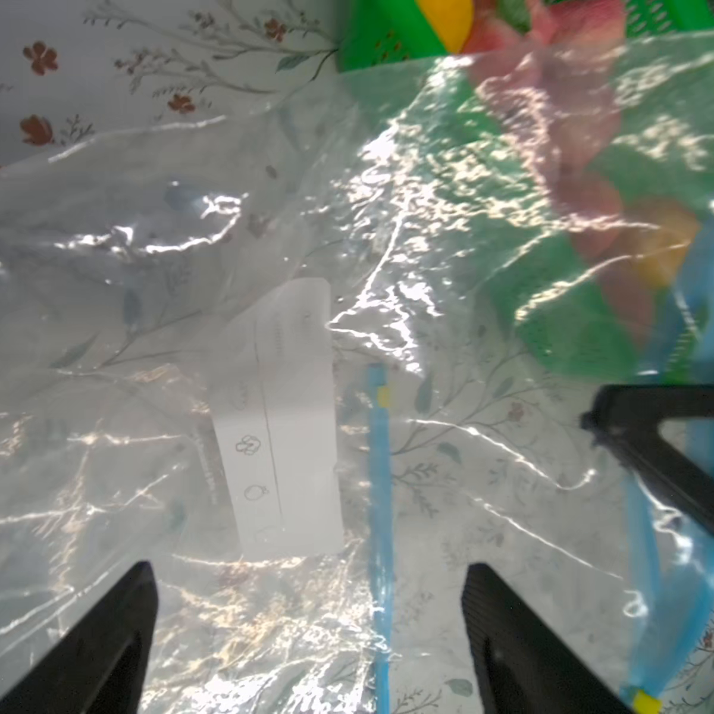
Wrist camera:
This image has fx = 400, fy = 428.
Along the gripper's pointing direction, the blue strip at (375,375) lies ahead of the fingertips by 18.0 centimeters.
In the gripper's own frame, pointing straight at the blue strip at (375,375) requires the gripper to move down.
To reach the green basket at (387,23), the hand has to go right.
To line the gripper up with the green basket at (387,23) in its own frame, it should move 3.9 centimeters right and 14.0 centimeters up.
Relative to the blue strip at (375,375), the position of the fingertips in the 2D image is lower.
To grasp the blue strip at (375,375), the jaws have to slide right.
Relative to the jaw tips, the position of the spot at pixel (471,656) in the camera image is lower.
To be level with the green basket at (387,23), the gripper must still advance 20.2 centimeters.
